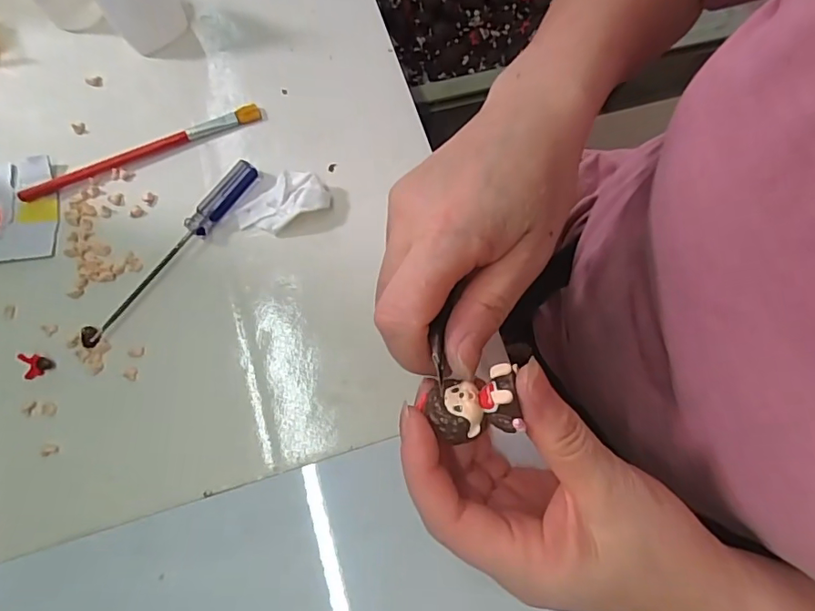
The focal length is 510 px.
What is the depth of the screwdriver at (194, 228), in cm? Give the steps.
Edge pixels: (253, 165), (84, 347)
Physical size across the line of sight ≈ 14.0 cm
Size in pixels = √((253 − 84)² + (347 − 165)²) = 248 px
Depth = focal length × physical size / size in pixels = 510 × 14.0 / 248 = 28.8 cm
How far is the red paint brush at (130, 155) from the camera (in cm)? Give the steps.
Edge pixels: (18, 197), (261, 110)
Physical size across the line of sight ≈ 15.6 cm
Size in pixels = √((261 − 18)² + (197 − 110)²) = 258 px
Depth = focal length × physical size / size in pixels = 510 × 15.6 / 258 = 30.8 cm
